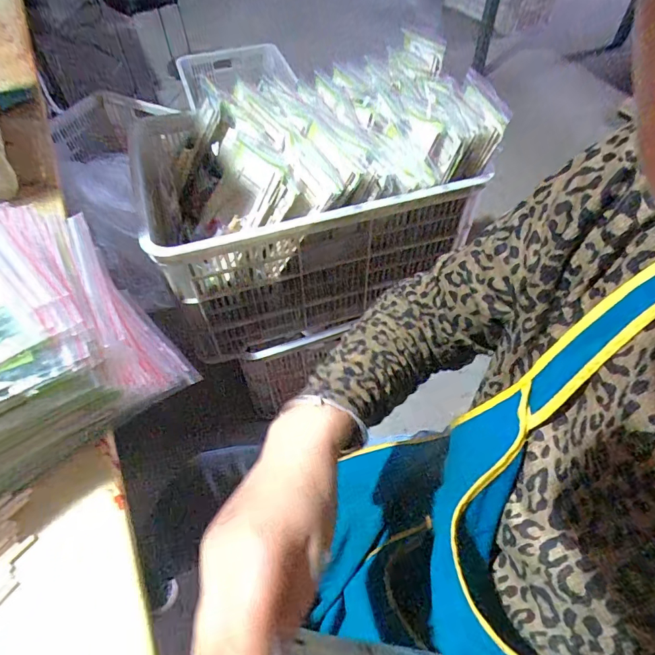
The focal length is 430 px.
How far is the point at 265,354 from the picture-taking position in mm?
921

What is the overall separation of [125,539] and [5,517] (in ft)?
0.309

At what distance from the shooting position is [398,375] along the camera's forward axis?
369mm

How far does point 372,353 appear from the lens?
1.178 feet

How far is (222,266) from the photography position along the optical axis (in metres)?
0.731

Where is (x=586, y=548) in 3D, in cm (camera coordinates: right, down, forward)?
(14.0, 11.9, 23.1)

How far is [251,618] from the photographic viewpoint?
20.4 centimetres

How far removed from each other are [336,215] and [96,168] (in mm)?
883

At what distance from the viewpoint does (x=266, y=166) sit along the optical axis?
705 mm

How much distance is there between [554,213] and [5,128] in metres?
0.772

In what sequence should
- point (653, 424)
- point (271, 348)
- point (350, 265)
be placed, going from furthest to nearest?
point (271, 348), point (350, 265), point (653, 424)

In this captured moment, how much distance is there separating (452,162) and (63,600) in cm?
73.1

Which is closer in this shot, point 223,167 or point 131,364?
point 131,364

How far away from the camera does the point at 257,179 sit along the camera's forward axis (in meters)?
0.724

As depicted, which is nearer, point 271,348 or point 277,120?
point 277,120

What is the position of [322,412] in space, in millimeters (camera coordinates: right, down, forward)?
(-4, 60, 305)

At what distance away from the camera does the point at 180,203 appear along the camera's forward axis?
0.742 m

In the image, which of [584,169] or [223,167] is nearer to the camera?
[584,169]

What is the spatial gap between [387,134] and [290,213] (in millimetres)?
250

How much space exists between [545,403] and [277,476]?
171mm

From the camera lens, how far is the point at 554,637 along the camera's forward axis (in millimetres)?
240

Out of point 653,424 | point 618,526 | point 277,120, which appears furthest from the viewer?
point 277,120

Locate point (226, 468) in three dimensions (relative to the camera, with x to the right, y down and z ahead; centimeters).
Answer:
(-15.4, 21.4, 65.2)
